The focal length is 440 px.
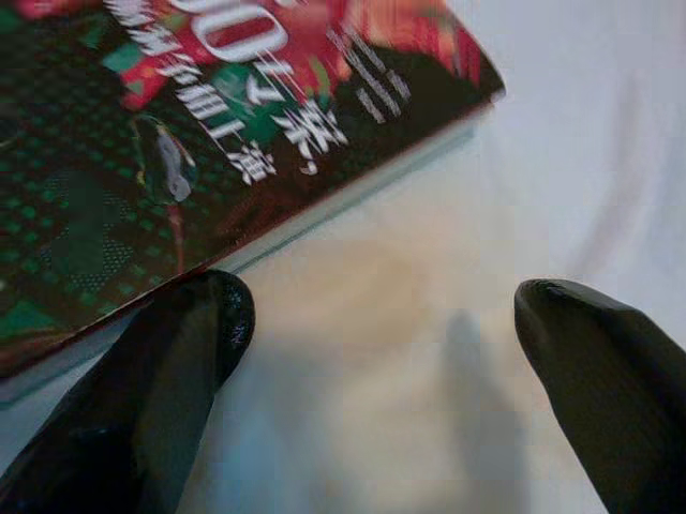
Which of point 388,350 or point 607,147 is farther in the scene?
point 607,147

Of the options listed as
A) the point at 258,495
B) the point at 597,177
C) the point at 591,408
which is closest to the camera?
the point at 591,408

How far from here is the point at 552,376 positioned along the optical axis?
87 millimetres

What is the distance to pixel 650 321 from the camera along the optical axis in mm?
69

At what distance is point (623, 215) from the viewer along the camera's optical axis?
14.8 centimetres

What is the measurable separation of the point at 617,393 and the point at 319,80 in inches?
4.01

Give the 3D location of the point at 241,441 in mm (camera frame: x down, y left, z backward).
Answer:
(44, 23, -99)

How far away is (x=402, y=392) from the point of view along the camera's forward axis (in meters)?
0.112

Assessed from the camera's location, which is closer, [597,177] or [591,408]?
[591,408]

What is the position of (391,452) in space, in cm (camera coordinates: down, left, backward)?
(4.9, -1.2, -10.5)

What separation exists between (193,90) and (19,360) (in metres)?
0.072

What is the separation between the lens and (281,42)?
0.406 ft

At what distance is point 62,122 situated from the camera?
0.323 feet

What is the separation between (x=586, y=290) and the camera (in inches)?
3.32

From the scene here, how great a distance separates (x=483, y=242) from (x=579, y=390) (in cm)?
6.4

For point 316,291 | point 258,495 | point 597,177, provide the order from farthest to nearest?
1. point 597,177
2. point 316,291
3. point 258,495

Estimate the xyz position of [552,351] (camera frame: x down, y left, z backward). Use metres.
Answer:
(0.020, -0.042, -0.087)

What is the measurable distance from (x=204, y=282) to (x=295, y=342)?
31mm

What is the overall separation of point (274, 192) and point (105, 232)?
0.123 ft

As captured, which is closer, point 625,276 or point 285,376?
point 285,376

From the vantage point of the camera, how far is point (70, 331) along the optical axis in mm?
81

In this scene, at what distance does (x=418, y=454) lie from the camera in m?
0.107

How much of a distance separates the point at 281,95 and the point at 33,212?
0.064 meters
